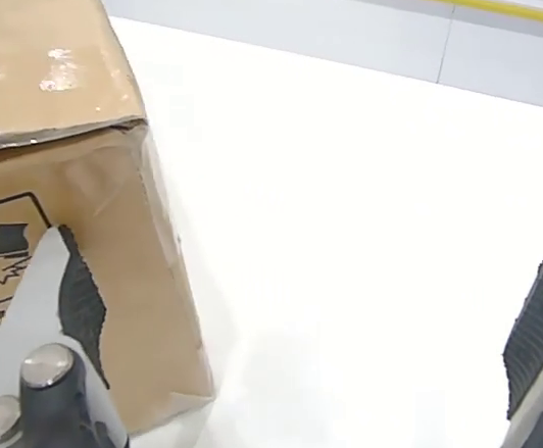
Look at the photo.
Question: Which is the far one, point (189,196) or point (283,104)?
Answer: point (283,104)

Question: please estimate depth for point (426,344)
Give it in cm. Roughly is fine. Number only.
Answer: 25

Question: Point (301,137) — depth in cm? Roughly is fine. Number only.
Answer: 35

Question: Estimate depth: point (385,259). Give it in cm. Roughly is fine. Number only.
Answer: 29

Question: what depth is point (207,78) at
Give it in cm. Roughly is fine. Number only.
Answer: 40

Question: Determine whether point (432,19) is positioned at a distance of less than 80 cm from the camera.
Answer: No

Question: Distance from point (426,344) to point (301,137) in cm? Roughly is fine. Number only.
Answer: 17

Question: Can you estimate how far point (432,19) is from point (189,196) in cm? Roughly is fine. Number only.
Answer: 166

